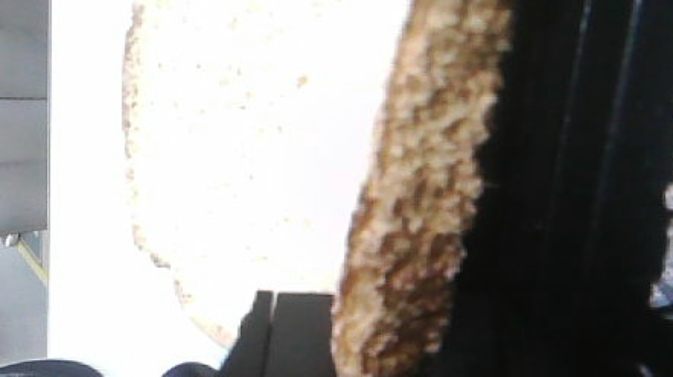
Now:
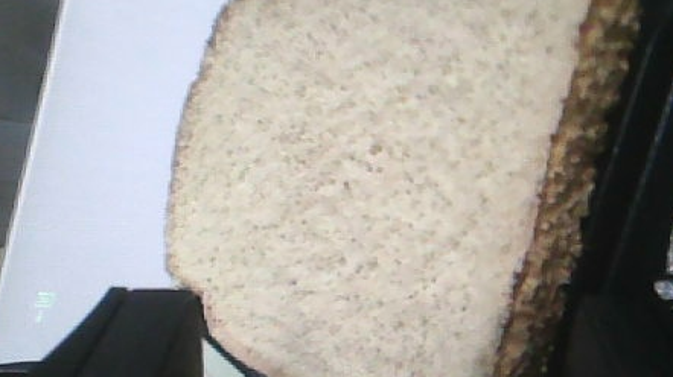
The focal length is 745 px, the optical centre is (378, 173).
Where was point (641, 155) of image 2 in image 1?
[621, 27]
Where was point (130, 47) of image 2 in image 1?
[115, 6]
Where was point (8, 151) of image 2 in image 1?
hidden
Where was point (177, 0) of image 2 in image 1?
out of view
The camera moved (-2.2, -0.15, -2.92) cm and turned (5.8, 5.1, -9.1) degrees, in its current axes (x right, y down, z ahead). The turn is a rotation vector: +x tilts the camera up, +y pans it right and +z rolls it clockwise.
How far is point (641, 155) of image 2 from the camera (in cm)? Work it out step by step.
Same point in image 1: (621, 27)
Lens distortion: small
Corrected for the turn = (621, 27) rotated by (-5.8, -5.1, 9.1) degrees = (561, 140)
Disparity in x = 561 - 641 = -80 px
Pixels from centre = 561 - 378 = 183 px
Depth = (focal length * move right - pixels from centre * move ahead) / disparity = (745 * (-2.2) - 183 * (-2.92)) / (-80) = (-1639 - (-534.36)) / (-80) = -1104.64 / (-80) = 13.8 cm
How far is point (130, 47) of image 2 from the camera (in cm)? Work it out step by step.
Same point in image 1: (115, 6)
Lens distortion: small
Corrected for the turn = (115, 6) rotated by (-5.8, -5.1, 9.1) degrees = (69, 34)
Disparity in x = 69 - 130 = -61 px
Pixels from centre = 69 - 378 = -309 px
Depth = (focal length * move right - pixels from centre * move ahead) / disparity = (745 * (-2.2) - (-309) * (-2.92)) / (-61) = (-1639 - 902.28) / (-61) = -2541.28 / (-61) = 41.7 cm
